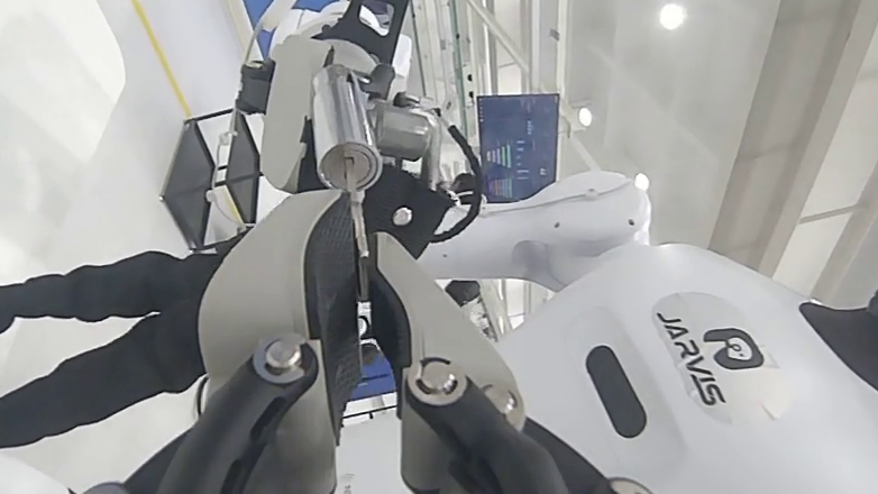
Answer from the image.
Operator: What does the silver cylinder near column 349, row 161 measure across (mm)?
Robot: 18 mm
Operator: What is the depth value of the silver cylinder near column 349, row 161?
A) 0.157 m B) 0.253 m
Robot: A
